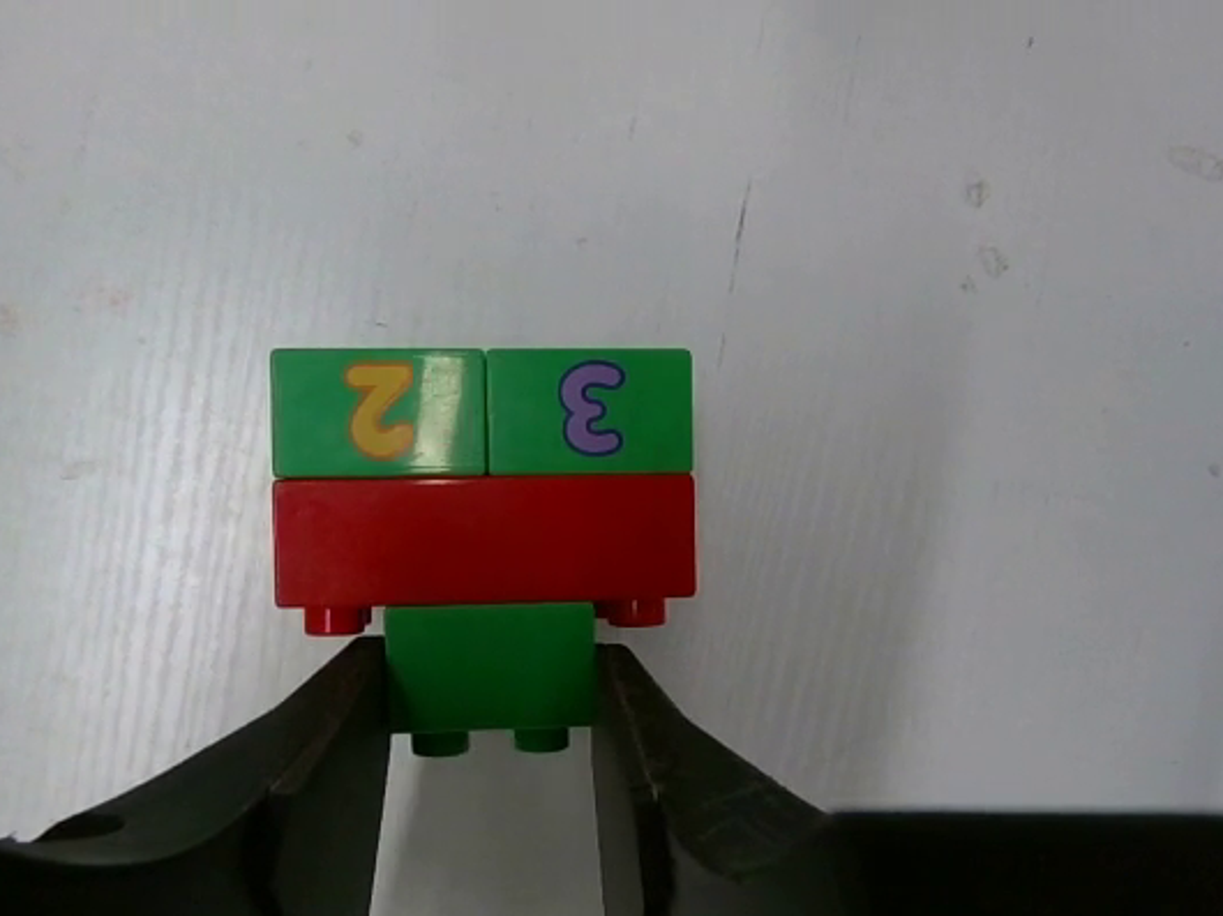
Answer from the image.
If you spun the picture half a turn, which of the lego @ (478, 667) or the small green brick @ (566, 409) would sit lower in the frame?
The small green brick.
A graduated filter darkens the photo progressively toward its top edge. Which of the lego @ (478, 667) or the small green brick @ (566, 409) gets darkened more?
The small green brick.
